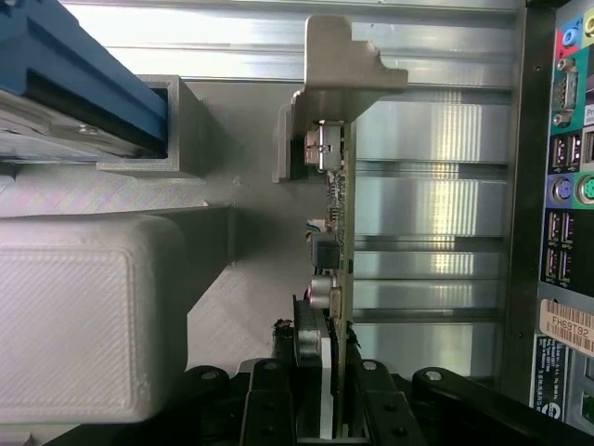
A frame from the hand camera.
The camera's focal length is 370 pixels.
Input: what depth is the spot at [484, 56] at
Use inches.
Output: 8 in
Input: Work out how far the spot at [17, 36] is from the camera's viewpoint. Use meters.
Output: 0.06 m
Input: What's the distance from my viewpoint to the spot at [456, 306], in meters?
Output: 0.20 m
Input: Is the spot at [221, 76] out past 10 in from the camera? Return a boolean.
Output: false
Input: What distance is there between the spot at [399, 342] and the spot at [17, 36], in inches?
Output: 8 in
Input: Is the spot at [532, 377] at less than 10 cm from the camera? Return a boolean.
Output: false
